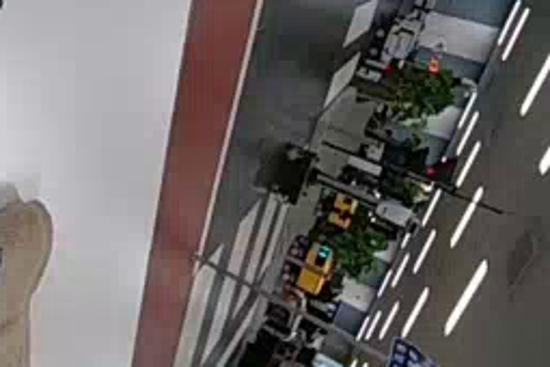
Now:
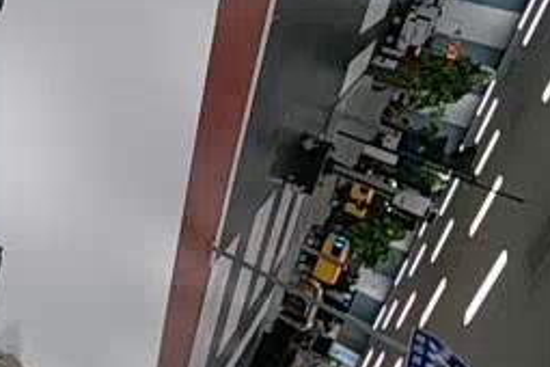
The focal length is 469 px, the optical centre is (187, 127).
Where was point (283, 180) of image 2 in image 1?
[267, 189]
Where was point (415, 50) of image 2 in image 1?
[398, 63]
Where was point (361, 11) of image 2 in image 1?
[345, 24]
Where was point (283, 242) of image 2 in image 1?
[267, 252]
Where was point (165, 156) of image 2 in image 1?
[137, 158]
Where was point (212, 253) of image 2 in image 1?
[195, 262]
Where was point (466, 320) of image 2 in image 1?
[447, 330]
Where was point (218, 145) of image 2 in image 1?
[202, 154]
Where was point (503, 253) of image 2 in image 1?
[483, 264]
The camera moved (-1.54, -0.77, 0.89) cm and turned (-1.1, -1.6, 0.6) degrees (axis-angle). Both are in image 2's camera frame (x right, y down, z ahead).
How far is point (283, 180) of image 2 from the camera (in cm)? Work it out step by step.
In image 1: (267, 189)
Lens distortion: small
Without the rotation = (267, 189) rotated by (1.1, 1.6, -0.6) degrees = (281, 179)
Shift in x = 281 - 283 = -2 px, too small to triangulate
Estimated depth: about 527.7 cm
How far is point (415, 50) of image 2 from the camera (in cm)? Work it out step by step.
In image 1: (398, 63)
Lens distortion: small
Without the rotation = (398, 63) rotated by (1.1, 1.6, -0.6) degrees = (414, 51)
Shift in x = 414 - 415 = -1 px, too small to triangulate
Estimated depth: about 850.4 cm
